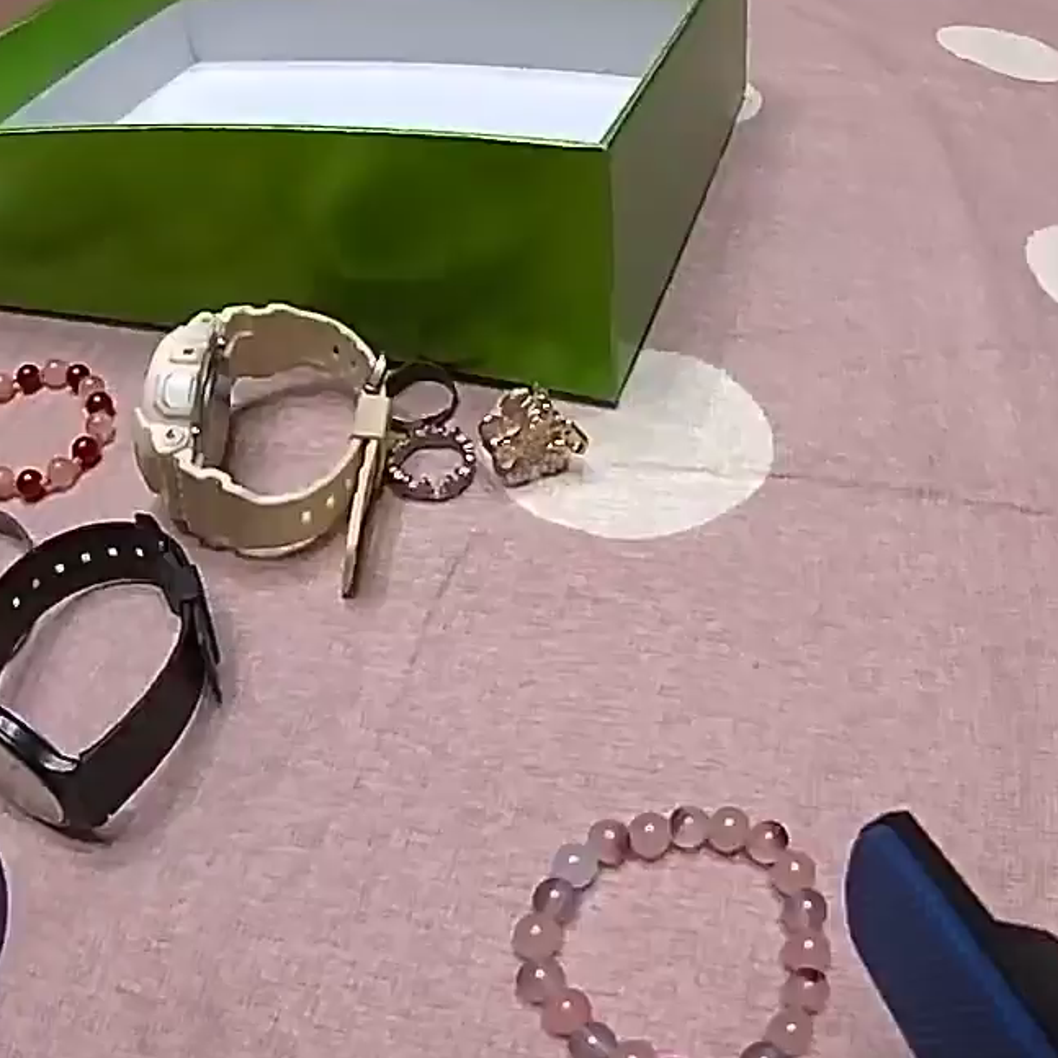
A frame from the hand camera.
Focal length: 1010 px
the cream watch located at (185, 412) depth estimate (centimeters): 22
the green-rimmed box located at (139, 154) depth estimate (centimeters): 25
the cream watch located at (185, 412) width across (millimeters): 58
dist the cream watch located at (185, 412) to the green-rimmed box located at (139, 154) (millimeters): 83
